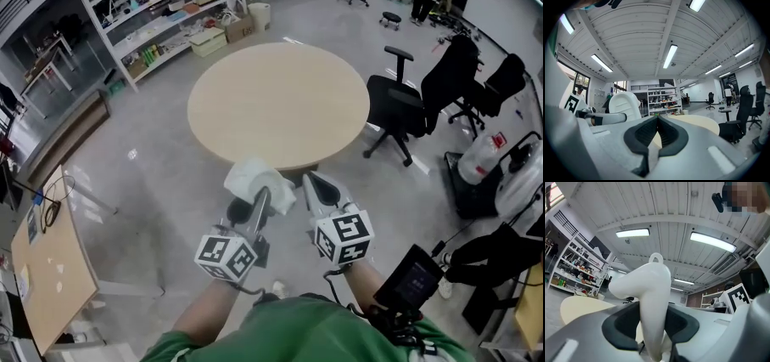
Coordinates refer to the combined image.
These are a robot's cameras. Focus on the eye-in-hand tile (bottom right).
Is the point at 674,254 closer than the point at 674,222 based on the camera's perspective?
No

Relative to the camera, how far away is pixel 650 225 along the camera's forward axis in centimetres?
161.1

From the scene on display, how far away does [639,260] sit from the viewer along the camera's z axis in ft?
10.670

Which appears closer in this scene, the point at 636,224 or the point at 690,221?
the point at 690,221

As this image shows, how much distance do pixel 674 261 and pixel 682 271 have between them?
39.24 inches

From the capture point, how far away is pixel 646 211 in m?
1.252

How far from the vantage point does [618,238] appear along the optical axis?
2351 mm

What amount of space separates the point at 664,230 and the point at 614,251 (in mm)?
3027

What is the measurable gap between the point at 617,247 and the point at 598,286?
226.3 cm

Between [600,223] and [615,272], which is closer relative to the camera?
[600,223]

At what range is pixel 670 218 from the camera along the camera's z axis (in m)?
1.210

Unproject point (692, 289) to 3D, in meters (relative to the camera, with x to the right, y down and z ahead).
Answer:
(3.392, 1.704, 5.878)

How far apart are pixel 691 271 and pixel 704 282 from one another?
69.05 inches

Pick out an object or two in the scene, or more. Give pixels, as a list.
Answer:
- white hook [650,296]

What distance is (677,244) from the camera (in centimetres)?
204.8

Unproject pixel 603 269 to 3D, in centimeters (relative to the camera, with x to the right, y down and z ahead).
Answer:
(-266.7, -13.2, 256.6)

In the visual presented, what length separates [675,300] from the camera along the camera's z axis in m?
6.293

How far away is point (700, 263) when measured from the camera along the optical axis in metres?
2.540
